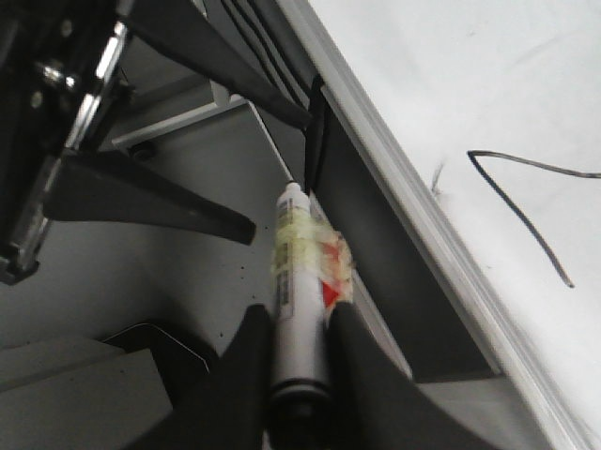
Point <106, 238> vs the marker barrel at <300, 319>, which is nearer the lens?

I'd say the marker barrel at <300, 319>.

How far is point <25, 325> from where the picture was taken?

About 109.5 centimetres from the camera.

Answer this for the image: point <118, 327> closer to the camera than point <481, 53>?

No

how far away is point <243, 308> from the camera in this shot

Somewhere near 113.7 centimetres.

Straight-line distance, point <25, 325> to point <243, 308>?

About 51.0 centimetres, straight-line.

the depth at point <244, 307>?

Close to 113.8 centimetres.

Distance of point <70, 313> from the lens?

It's 111.4 centimetres away.

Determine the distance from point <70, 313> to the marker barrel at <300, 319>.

Around 117.1 centimetres, point to point.

